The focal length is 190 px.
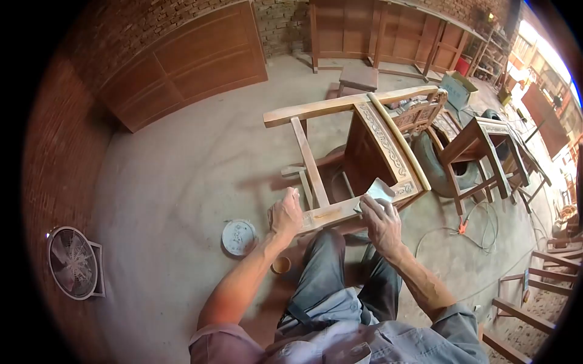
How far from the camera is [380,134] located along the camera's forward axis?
0.548 meters

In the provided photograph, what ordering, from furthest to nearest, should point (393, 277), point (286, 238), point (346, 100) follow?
1. point (346, 100)
2. point (393, 277)
3. point (286, 238)

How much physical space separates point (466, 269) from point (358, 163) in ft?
3.510

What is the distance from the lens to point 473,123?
0.614 metres

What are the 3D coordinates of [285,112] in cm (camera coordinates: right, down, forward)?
(-7.2, -24.7, 59.2)

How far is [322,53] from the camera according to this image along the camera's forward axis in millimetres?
1780

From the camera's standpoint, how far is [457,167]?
3.605ft

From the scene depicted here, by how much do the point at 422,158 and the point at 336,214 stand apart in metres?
0.954

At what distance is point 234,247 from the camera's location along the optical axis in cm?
88.5

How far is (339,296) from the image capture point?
457 mm

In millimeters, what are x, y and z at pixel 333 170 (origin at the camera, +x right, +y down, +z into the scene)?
(143, -85, 988)

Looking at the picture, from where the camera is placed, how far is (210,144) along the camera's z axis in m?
1.360

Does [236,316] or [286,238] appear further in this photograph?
[286,238]

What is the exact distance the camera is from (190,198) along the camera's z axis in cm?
118.4

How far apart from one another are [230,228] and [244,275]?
2.196 ft

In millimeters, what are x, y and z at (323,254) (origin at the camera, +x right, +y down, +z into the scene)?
(52, 210, 547)

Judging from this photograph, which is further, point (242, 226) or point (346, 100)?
point (242, 226)

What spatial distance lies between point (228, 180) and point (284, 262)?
650 mm

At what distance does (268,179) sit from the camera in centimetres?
116.5

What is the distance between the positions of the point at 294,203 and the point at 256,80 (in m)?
1.631

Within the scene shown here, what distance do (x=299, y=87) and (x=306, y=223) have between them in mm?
1472

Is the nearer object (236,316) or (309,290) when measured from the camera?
(236,316)

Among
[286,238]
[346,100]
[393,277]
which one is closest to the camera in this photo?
[286,238]
